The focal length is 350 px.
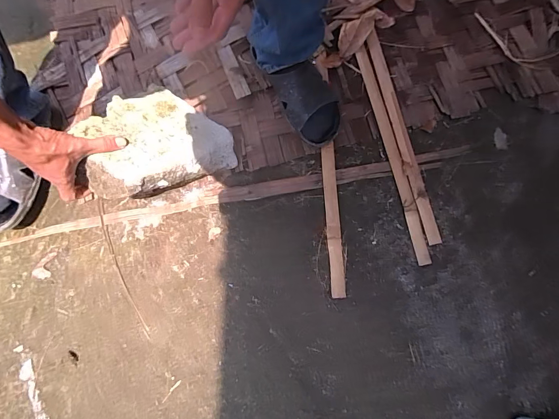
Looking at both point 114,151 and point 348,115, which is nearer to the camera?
point 114,151

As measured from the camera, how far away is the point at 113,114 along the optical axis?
54.4 centimetres

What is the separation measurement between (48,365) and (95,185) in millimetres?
319

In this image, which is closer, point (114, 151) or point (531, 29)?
point (114, 151)

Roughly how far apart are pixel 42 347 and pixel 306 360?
0.45 meters

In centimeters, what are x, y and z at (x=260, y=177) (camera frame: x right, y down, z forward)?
(-3.7, -6.3, 68.7)

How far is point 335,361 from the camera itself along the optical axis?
1.924ft

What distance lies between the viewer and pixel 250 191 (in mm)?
678

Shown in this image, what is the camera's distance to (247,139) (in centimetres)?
69.9

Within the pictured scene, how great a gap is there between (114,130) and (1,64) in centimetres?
17.2

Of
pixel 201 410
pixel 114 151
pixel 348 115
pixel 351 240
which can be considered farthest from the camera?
pixel 348 115

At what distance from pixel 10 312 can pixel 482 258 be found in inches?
33.12

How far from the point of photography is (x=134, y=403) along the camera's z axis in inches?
22.28

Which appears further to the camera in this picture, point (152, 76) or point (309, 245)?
point (152, 76)

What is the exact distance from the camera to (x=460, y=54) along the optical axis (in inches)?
29.61

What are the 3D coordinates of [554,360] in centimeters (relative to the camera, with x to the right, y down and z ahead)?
(45.1, 24.8, 57.6)

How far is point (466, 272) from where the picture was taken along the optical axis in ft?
2.04

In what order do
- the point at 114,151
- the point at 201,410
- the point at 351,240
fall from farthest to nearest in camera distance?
the point at 351,240
the point at 201,410
the point at 114,151

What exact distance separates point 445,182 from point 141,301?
606 mm

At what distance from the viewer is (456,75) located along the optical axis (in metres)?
0.74

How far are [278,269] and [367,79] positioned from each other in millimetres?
435

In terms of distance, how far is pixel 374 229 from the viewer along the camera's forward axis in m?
0.65

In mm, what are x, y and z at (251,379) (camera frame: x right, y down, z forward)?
(-47, 281, 580)
